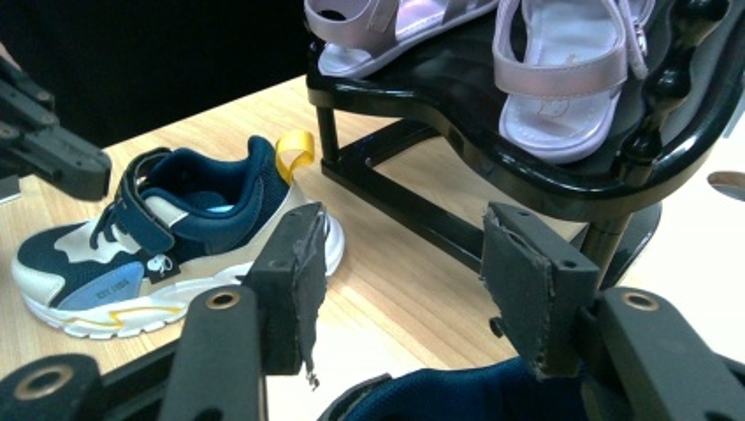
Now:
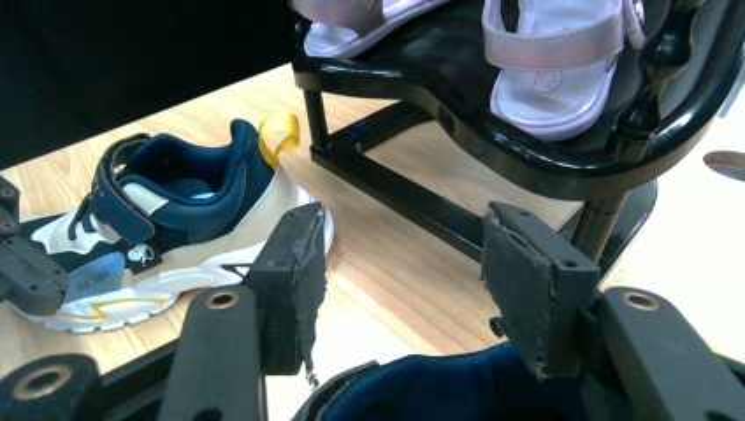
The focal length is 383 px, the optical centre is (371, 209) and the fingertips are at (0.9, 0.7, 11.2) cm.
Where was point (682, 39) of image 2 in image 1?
[682, 74]
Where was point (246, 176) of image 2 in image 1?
[263, 191]
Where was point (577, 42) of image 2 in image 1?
[582, 74]
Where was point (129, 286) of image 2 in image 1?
[146, 295]
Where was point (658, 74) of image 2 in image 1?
[659, 105]
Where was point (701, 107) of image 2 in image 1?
[702, 135]
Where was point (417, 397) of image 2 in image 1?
[429, 409]
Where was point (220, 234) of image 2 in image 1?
[236, 246]
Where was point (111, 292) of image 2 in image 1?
[129, 300]
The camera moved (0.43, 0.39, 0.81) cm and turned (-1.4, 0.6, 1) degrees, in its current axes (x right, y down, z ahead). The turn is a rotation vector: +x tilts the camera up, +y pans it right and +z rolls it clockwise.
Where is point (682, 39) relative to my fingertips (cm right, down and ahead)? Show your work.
Match in image 1: (682, 74)
Lens distortion: small
With the camera's turn undone = (682, 74) rotated by (1.4, -0.6, -1) degrees = (676, 59)
Disparity in y = 59 − 39 = 20 px
Pixels from centre = 59 − 209 = -150 px
Depth = (focal length × move down − pixels from centre × move ahead) / disparity = (383 × 0.39 − (-150) × 0.81) / 20 = (149.37 − (-121.5)) / 20 = 270.87 / 20 = 13.5 cm
Right of the camera ≈ 11.1 cm
Down from the camera ≈ -6.1 cm
From the fingertips = (right, down, depth) − fingertips = (11.1, -6.1, 13.5) − (0.9, 0.7, 11.2) = (10.2, -6.8, 2.3) cm
Would the fingertips close on that exact spot? no
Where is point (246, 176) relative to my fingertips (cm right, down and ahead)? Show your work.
Match in image 1: (263, 191)
Lens distortion: small
With the camera's turn undone = (263, 191) rotated by (1.4, -0.6, -1) degrees = (258, 183)
Disparity in x = 258 − 246 = 12 px
Pixels from centre = 258 − 371 = -113 px
Depth = (focal length × move right − pixels from centre × move ahead) / disparity = (383 × 0.43 − (-113) × 0.81) / 12 = (164.69 − (-91.53)) / 12 = 256.22 / 12 = 21.4 cm
Right of the camera = (x − centre x) × depth / focal length = (246 − 371) × 21.4 / 383 = -7.0 cm
Down from the camera = (y − centre y) × depth / focal length = (176 − 209) × 21.4 / 383 = -1.8 cm
From the fingertips = (right, down, depth) − fingertips = (-7.0, -1.8, 21.4) − (0.9, 0.7, 11.2) = (-7.9, -2.5, 10.2) cm
Would the fingertips close on that exact spot? no
